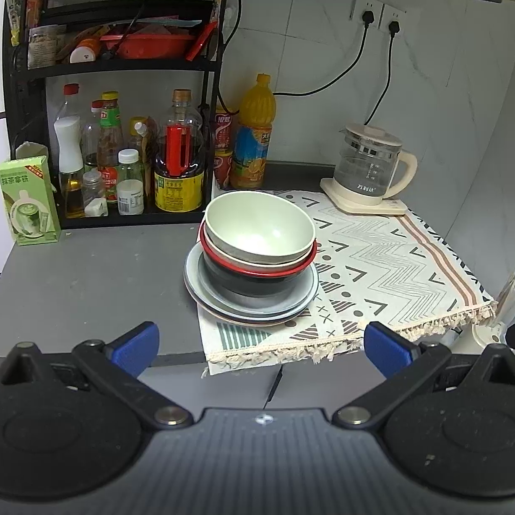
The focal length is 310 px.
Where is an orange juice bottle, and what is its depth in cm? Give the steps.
Position in the image: (257, 107)
Opposite edges: (237, 128), (270, 134)
Size in the image = sqrt((270 - 237)^2 + (134 - 128)^2) = 34 px
Real size ≈ 7.3 cm
Depth = focal length * real size / size in the image = 310 * 7.3 / 34 = 66.6 cm
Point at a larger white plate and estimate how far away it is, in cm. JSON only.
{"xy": [285, 305], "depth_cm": 41.6}
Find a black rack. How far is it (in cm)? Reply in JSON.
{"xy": [17, 93], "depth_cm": 42.4}
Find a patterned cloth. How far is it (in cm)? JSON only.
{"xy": [388, 269], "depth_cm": 58.7}
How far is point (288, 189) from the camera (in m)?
0.775
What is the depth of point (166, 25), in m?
0.429
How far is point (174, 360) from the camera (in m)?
0.388
